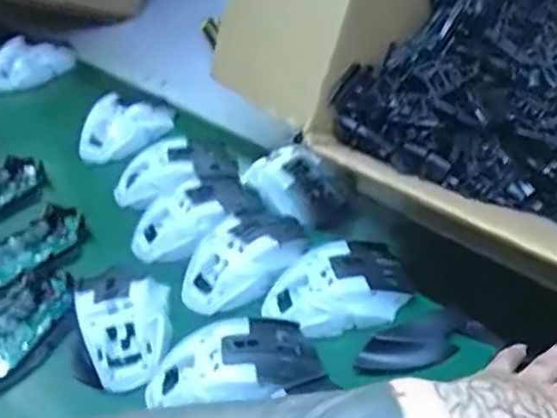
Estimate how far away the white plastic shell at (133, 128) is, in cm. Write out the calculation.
Edge pixels: (81, 128), (173, 128)
Actual size ≈ 9.8 cm
Apparent size = 173 − 81 = 92 px
Focal length ≈ 650 px
Distance = focal length × actual size ÷ apparent size = 650 × 9.8 ÷ 92 = 69.2 cm
